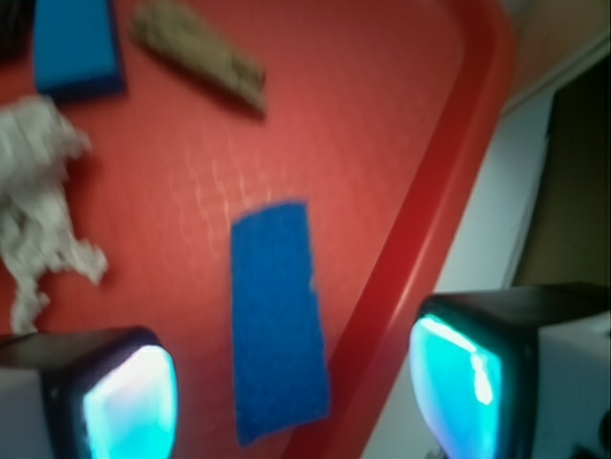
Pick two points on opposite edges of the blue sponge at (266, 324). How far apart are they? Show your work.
True span ≈ 2.8 cm
Edges: (233, 327), (319, 320)
Apparent span = sqrt((319 - 233)^2 + (327 - 320)^2) = 86 px
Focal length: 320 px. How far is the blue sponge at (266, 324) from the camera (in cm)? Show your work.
Depth = focal length * true span / apparent span = 320 * 2.8 / 86 = 10.4 cm
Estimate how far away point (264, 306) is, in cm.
10.2
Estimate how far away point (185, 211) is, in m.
0.119
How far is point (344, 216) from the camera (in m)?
0.130
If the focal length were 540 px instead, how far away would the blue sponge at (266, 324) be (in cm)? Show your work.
Depth = focal length * true span / apparent span = 540 * 2.8 / 86 = 17.6 cm
